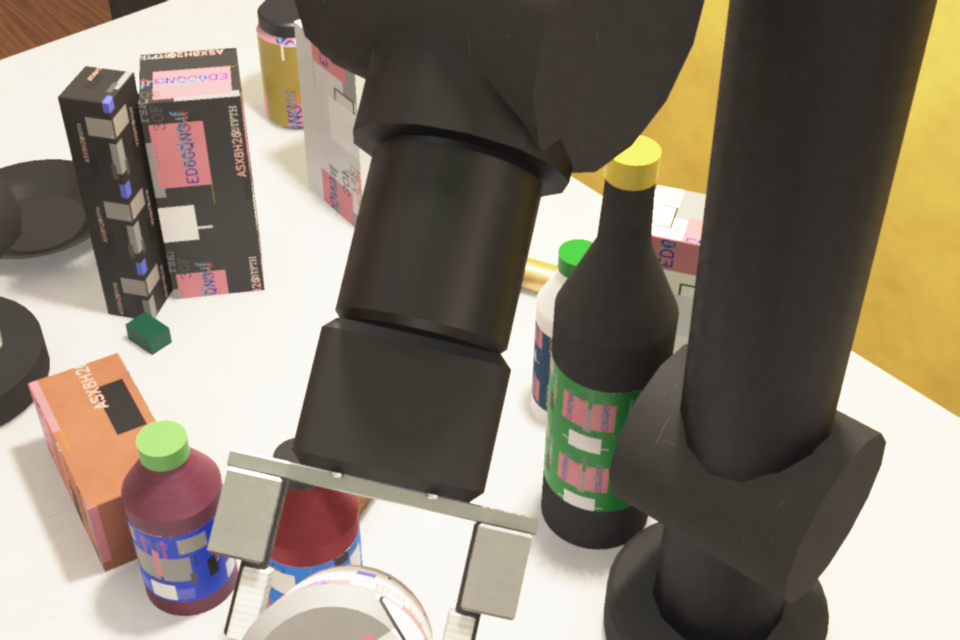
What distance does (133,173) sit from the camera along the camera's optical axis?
0.972 meters

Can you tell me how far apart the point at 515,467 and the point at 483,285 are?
0.512 meters

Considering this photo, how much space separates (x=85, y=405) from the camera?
887mm

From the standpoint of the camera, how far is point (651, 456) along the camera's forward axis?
706 mm

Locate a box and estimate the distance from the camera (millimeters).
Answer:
(117, 189), 965 millimeters

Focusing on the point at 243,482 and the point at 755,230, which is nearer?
the point at 243,482

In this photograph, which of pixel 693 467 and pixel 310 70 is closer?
pixel 693 467

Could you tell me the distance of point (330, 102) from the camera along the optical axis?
3.569 ft

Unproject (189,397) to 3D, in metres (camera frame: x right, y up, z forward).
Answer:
(-0.222, -0.059, 0.987)

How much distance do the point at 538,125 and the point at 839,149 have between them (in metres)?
0.158

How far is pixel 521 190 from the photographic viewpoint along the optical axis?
17.73 inches

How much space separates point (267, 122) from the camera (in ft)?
4.191

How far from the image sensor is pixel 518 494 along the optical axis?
0.918 meters

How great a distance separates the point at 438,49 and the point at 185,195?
608 millimetres

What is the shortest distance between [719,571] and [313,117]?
0.579 meters

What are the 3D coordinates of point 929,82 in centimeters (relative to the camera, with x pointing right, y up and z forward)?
(39.7, 21.0, 113.9)

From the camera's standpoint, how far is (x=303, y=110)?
3.731 ft

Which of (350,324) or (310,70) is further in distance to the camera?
(310,70)
